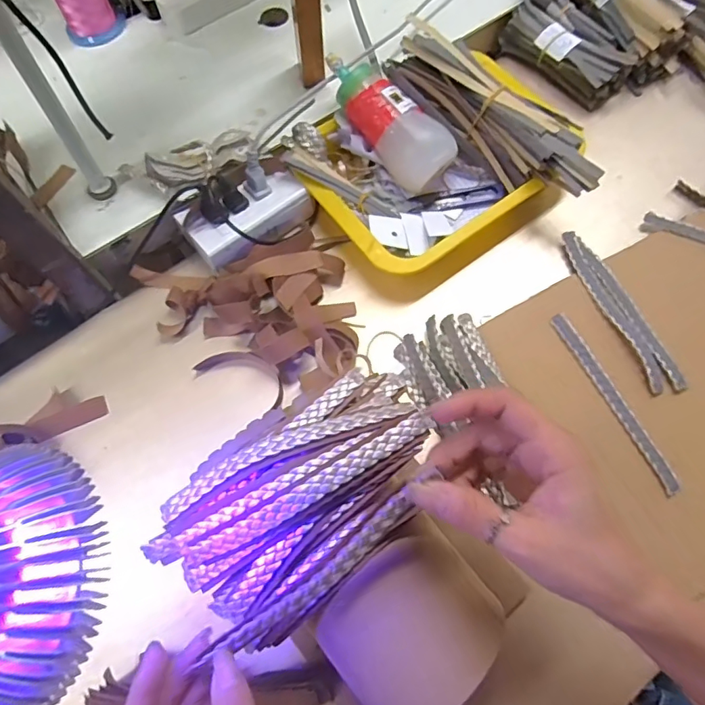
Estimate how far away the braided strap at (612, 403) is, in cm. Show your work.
Endpoints: (555, 315), (677, 493)
True span ≈ 18.8 cm
Span in the image = √((677 − 555)² + (493 − 315)²) = 216 px
Focal length ≈ 500 px
Depth = focal length × true span ÷ span in the image = 500 × 18.8 ÷ 216 = 43.5 cm
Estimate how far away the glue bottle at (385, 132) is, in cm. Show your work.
Endpoints: (328, 58), (443, 172)
True span ≈ 16.0 cm
Span in the image = √((443 − 328)² + (172 − 58)²) = 162 px
Depth = focal length × true span ÷ span in the image = 500 × 16.0 ÷ 162 = 49.4 cm
